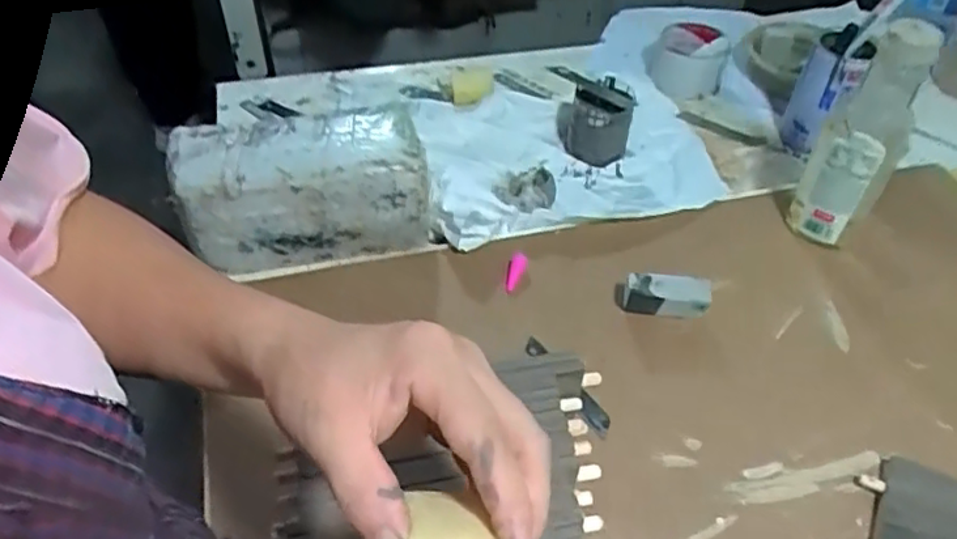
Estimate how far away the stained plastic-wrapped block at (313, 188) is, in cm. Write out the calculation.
Edges: (175, 205), (429, 177)
Real size ≈ 22.9 cm
Size in pixels = √((429 - 175)² + (205 - 177)²) = 256 px
Focal length ≈ 740 px
Depth = focal length × real size / size in pixels = 740 × 22.9 / 256 = 66.2 cm
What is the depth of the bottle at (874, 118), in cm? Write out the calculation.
Edges: (923, 20), (813, 241)
Real size ≈ 20.9 cm
Size in pixels = √((923 - 813)² + (241 - 20)²) = 247 px
Depth = focal length × real size / size in pixels = 740 × 20.9 / 247 = 62.6 cm
